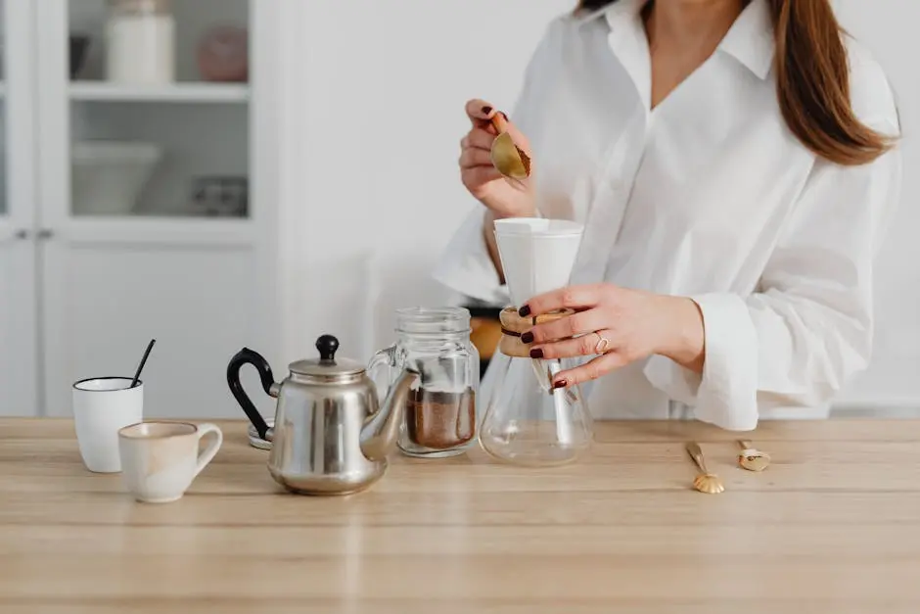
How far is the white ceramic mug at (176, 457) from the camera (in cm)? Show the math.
Opposite edges: (118, 442), (222, 442)
True size ≈ 10.7 cm
Size in the image = 222 - 118 = 104 px
Focal length ≈ 1060 px
Depth = focal length × true size / size in the image = 1060 × 10.7 / 104 = 109.1 cm
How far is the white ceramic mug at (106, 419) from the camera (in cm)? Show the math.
Opposite edges: (106, 376), (106, 473)
True size ≈ 11.0 cm
Size in the image = 473 - 376 = 97 px
Depth = focal length × true size / size in the image = 1060 × 11.0 / 97 = 120.2 cm
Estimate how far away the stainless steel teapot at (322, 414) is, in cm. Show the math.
Opposite edges: (226, 377), (418, 377)
True size ≈ 19.9 cm
Size in the image = 418 - 226 = 192 px
Depth = focal length × true size / size in the image = 1060 × 19.9 / 192 = 109.9 cm
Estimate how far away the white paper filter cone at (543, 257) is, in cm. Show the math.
Opposite edges: (519, 217), (519, 307)
True size ≈ 9.9 cm
Size in the image = 307 - 217 = 90 px
Depth = focal length × true size / size in the image = 1060 × 9.9 / 90 = 116.6 cm
